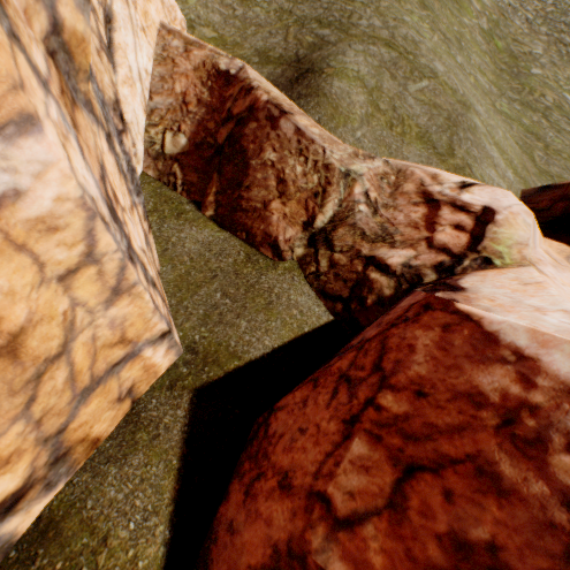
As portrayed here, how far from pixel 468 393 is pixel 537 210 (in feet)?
33.8

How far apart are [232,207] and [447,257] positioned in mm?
5220

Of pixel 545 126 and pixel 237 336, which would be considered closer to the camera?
pixel 237 336

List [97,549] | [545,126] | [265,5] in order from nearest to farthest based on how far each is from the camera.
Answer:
[97,549] < [265,5] < [545,126]

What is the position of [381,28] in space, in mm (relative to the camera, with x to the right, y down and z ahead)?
(4106, -10916, 15113)

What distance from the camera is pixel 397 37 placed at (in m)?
14.8

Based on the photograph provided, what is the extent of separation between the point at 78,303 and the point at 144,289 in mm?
1049

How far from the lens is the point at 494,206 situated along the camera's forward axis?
8091 millimetres

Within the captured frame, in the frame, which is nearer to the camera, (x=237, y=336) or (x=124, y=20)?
(x=237, y=336)

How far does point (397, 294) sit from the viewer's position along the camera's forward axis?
760cm

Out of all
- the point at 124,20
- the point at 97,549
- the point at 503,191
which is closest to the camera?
the point at 97,549

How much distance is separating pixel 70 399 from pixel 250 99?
8.32 meters

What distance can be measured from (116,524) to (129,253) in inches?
146

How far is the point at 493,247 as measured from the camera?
757 centimetres

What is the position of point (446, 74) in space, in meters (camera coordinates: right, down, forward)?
(6.52, -8.53, 14.38)

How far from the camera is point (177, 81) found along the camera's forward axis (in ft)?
37.3

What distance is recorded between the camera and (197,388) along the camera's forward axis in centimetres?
672

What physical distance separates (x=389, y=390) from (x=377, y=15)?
17.8m

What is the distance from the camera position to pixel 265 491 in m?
4.95

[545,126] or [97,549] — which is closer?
[97,549]

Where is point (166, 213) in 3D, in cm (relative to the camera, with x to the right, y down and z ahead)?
(-307, -187, 959)

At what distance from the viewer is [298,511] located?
4.42 meters

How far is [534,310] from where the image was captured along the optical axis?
5017mm
